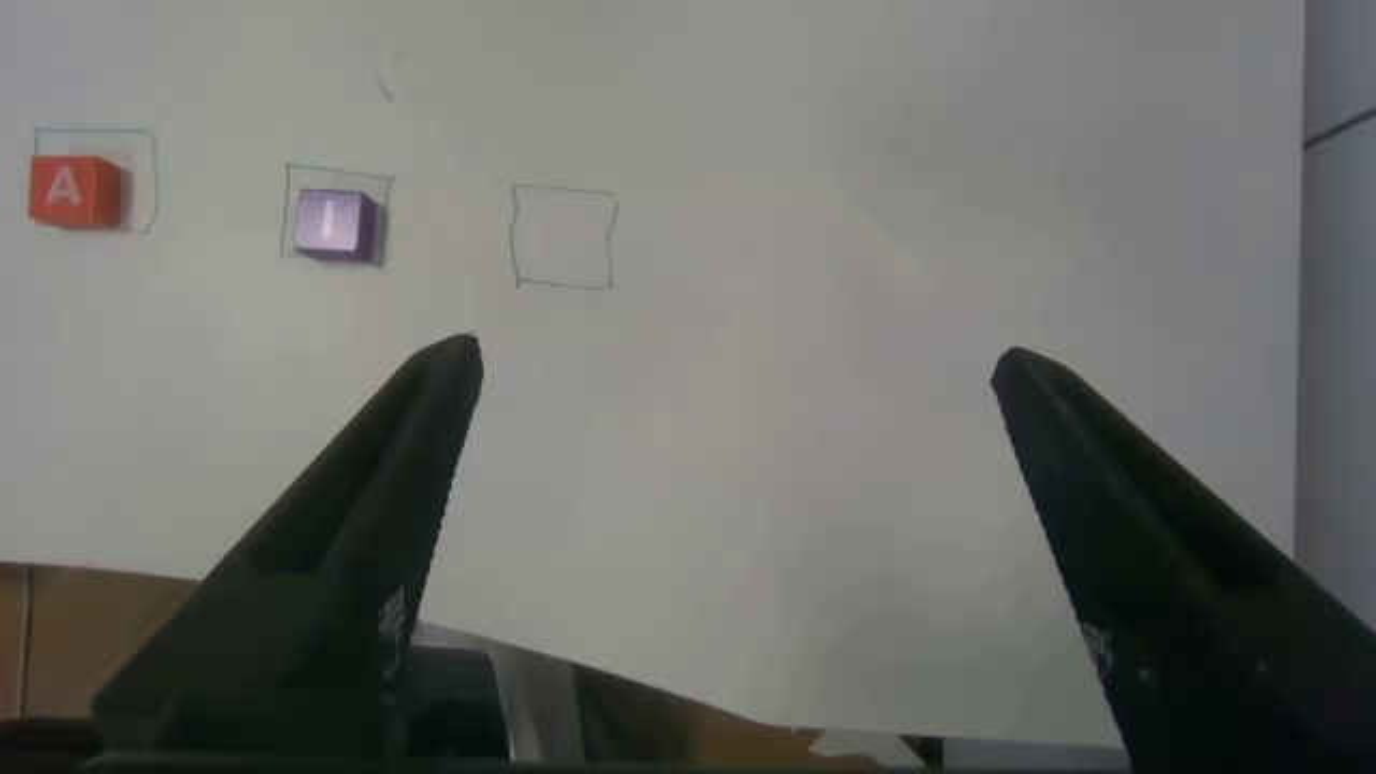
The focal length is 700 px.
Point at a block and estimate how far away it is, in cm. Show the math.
Location: (74, 181)
Edge pixels: (75, 155), (75, 226)
Apparent size = 226 - 155 = 71 px
Real size ~ 3.3 cm
Depth = focal length * real size / apparent size = 700 * 3.3 / 71 = 32.5 cm
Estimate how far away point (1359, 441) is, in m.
0.330
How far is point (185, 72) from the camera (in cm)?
33.8
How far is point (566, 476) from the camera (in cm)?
33.1
